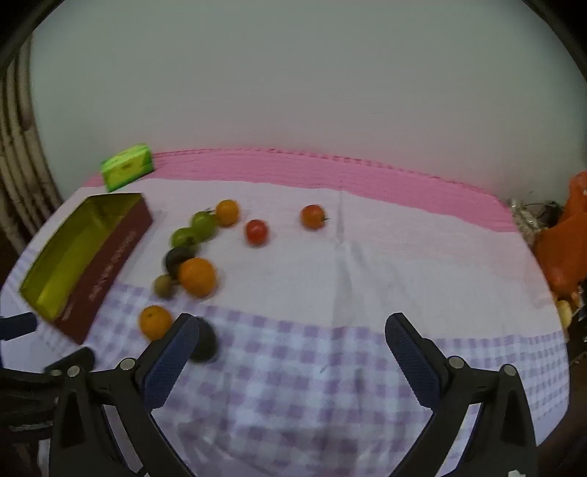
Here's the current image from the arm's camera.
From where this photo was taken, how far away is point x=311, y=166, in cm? 42.7cm or so.
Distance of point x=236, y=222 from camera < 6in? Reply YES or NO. NO
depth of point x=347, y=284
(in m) About 0.215m.
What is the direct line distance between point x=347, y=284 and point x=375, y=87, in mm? It's about 404mm.
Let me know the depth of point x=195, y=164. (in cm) About 47.2cm from the camera.
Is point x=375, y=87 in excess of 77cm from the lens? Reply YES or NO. NO
